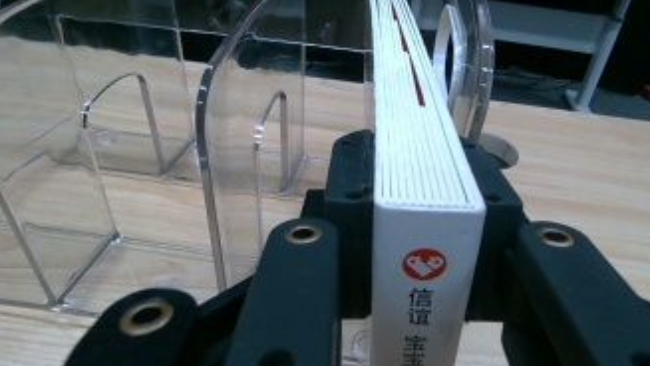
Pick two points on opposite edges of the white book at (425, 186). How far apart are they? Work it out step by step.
Actual span ~ 1.8 cm
Opposite edges: (372, 187), (476, 186)
Span in pixels = sqrt((476 - 372)**2 + (187 - 186)**2) = 104 px
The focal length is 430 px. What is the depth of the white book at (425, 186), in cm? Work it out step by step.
Distance from the camera = focal length * actual span / span in pixels = 430 * 1.8 / 104 = 7.4 cm
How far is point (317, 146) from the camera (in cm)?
31.7
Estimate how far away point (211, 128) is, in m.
0.14
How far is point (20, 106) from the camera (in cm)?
15.8
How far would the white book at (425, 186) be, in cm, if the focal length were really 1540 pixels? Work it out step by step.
Distance from the camera = focal length * actual span / span in pixels = 1540 * 1.8 / 104 = 26.7 cm
